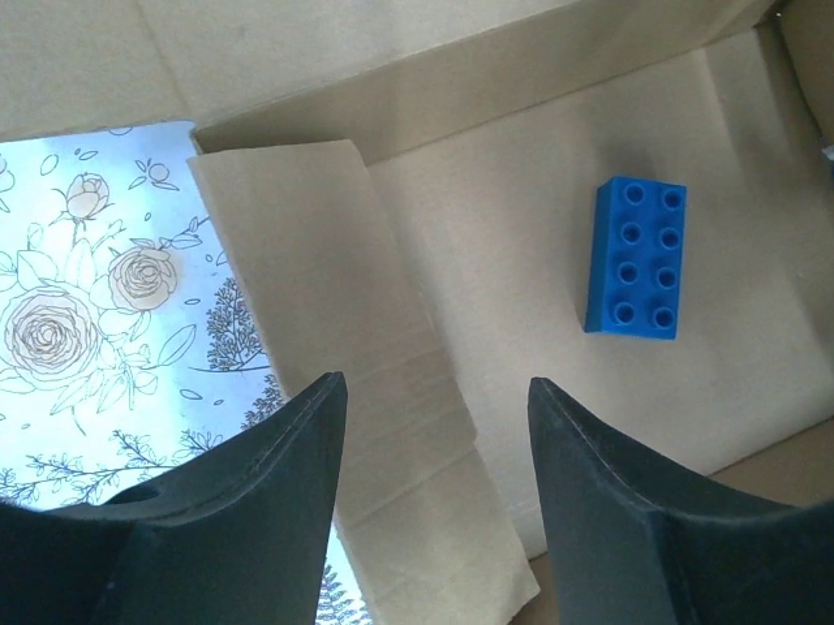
Rotate the picture 90 degrees clockwise: which edge, bottom or top, is the small blue brick at pixel [639, 205] now closer to?
Bottom
Which half of the picture would contain the small blue brick at pixel [639, 205], left or right, after a flip that keeps the top and bottom edges where they are?
Left
